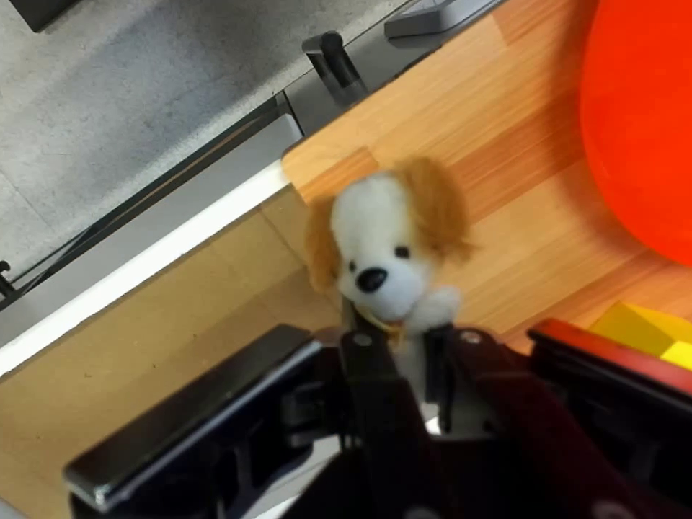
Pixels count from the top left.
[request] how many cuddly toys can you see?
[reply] there's just one.
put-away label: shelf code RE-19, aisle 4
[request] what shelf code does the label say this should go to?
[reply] RE-19
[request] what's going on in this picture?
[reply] a black gripper is holding a white and tan plush dog near the edge of a wooden surface, with a big red-orange round thing and something yellow off to the right.
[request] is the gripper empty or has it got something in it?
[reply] it's holding something
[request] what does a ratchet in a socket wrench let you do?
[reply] it lets you keep turning a bolt one way without taking the wrench off between strokes.
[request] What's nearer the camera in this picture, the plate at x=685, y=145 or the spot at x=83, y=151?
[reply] the plate at x=685, y=145
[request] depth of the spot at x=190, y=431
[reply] 3.7 inches
